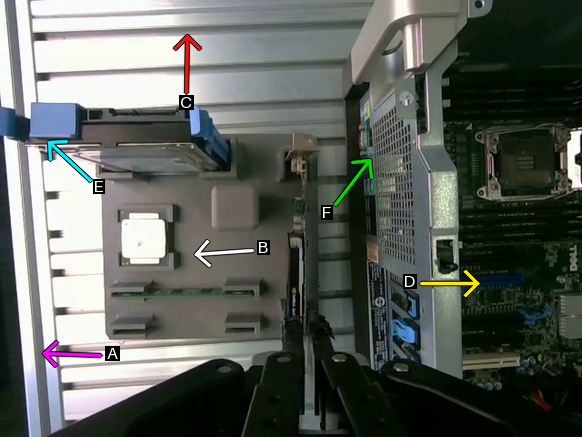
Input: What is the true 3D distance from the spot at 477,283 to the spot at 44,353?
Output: 44.9 cm
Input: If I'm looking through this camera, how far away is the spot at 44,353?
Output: 36.8 cm
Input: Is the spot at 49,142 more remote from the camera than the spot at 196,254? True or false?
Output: False
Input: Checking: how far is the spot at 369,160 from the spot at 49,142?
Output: 24.7 cm
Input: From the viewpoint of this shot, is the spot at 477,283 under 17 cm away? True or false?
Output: False
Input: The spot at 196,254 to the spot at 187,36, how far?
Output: 22.1 cm
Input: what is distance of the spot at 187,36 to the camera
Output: 36.1 cm
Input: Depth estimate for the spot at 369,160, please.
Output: 33.0 cm
